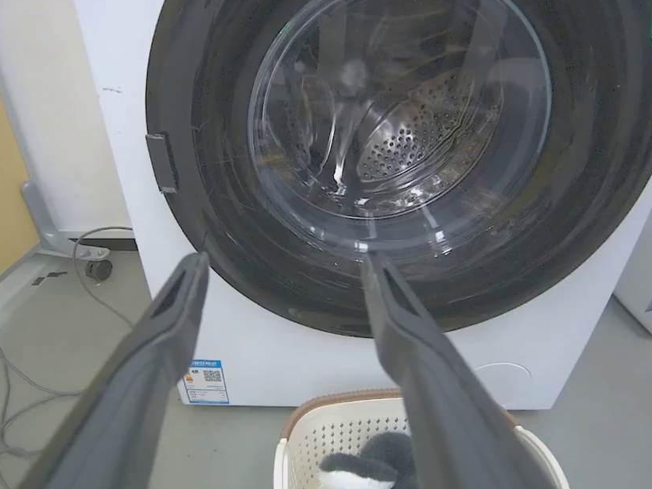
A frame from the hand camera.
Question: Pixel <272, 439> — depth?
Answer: Approximately 24.3 in

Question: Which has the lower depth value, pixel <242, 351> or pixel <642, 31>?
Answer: Pixel <642, 31>

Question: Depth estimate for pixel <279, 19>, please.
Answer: Approximately 13.7 in

